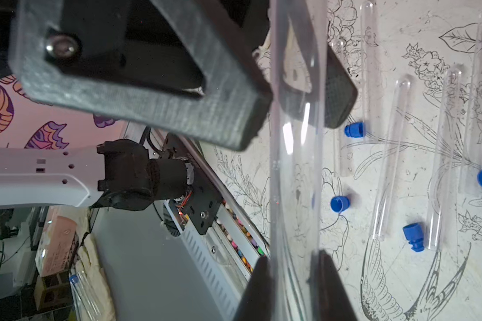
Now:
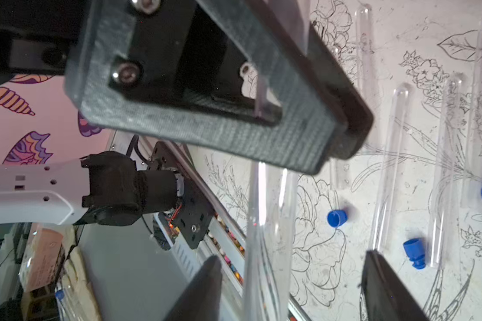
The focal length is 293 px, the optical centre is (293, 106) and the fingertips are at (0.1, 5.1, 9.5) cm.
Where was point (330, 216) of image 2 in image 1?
[333, 202]
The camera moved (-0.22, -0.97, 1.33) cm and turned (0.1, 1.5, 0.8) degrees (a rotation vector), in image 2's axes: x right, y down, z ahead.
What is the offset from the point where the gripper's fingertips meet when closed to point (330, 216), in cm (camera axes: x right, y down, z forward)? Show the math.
Match in image 1: (333, 202)
Lens distortion: small, but non-square pixels can throw off triangulation
Estimated depth ≈ 29.9 cm
Right of the camera ≈ 3.9 cm
Down from the camera ≈ 10.5 cm
From the fingertips = (right, down, depth) - fingertips = (3.9, 10.5, 29.9) - (0.1, 5.1, 9.5) = (3.8, 5.4, 20.4) cm
Between the fingers? no
